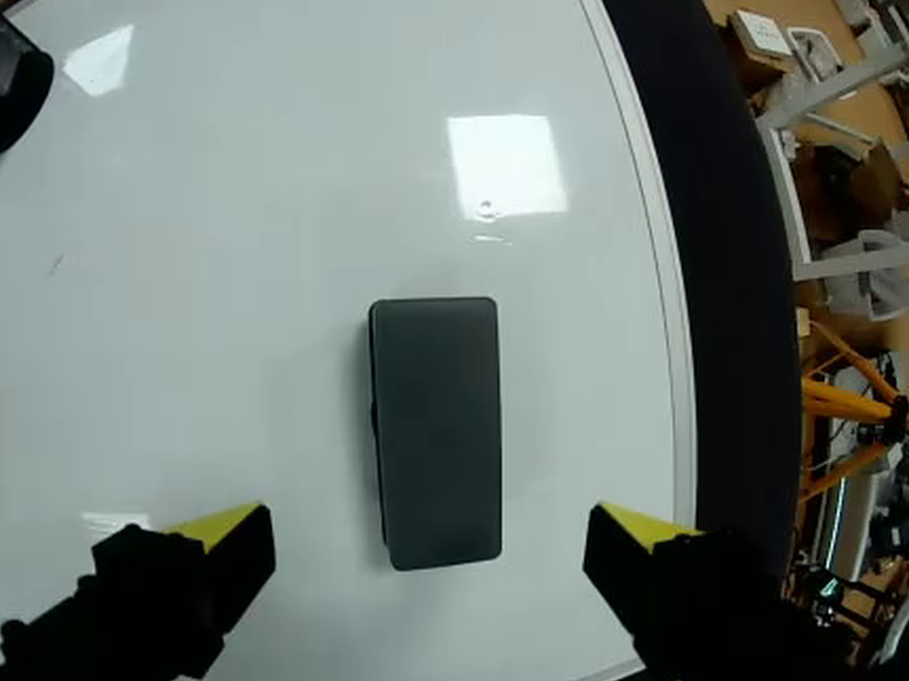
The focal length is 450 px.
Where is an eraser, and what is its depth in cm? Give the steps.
Location: (437, 399)
Opposite edges: (374, 436), (501, 431)
Apparent size = sqrt((501 - 374)^2 + (436 - 431)^2) = 127 px
Actual size: about 4.6 cm
Distance = focal length * actual size / apparent size = 450 * 4.6 / 127 = 16.3 cm
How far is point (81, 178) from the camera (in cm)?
18.2
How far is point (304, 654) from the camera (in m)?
0.201
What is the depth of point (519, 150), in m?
0.206
